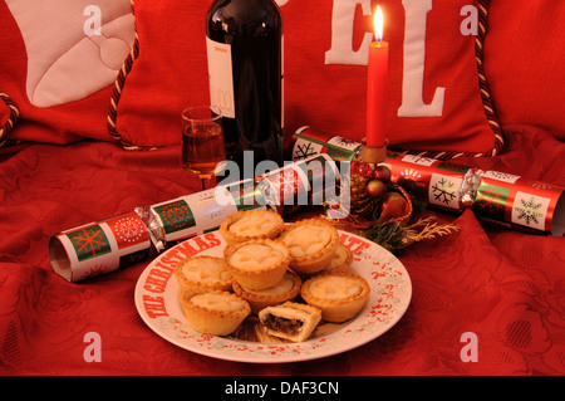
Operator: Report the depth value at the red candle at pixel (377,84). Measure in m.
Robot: It's roughly 0.990 m from the lens.
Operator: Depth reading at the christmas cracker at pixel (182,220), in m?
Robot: Depth: 1.019 m.
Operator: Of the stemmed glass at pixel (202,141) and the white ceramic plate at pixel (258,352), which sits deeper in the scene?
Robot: the stemmed glass
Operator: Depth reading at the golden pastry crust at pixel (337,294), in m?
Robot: The golden pastry crust at pixel (337,294) sits about 0.897 m away.
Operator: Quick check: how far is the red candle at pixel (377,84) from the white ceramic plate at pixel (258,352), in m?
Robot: Best guess: 0.308 m.
